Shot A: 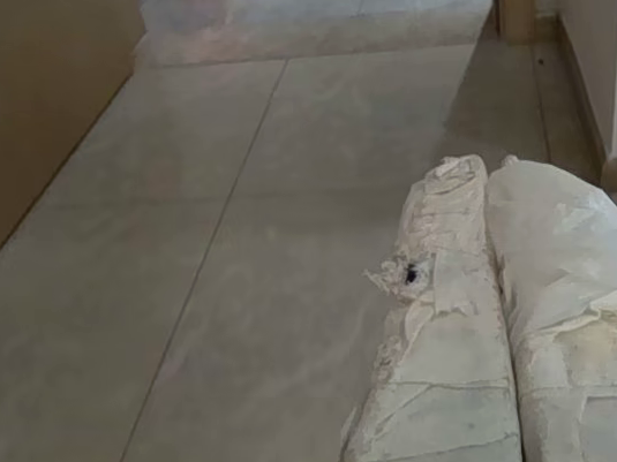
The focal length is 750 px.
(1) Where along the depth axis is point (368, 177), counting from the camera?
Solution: roughly 4.6 feet
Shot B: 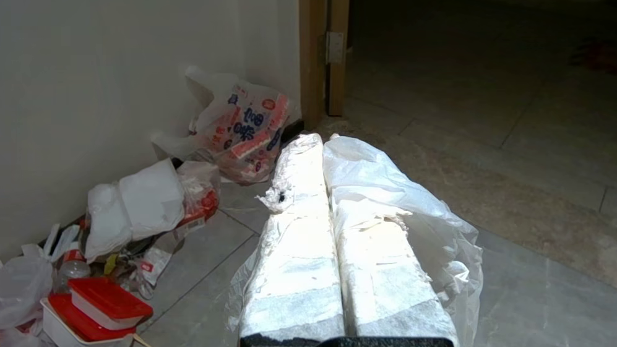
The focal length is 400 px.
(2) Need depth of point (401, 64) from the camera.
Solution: roughly 5.9 feet
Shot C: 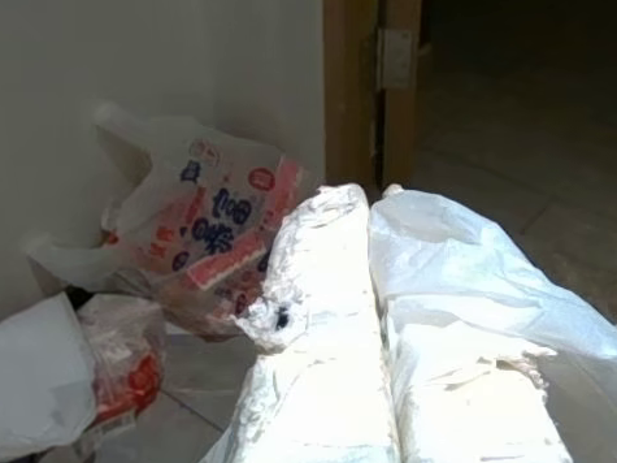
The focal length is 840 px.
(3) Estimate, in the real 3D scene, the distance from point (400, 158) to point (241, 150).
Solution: roughly 1.1 feet
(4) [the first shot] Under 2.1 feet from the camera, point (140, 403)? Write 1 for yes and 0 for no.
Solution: 0
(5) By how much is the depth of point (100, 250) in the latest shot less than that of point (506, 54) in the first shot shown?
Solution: 1.9 feet
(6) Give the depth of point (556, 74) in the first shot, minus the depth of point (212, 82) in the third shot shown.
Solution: 0.9 feet
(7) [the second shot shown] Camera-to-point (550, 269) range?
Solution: roughly 3.1 feet
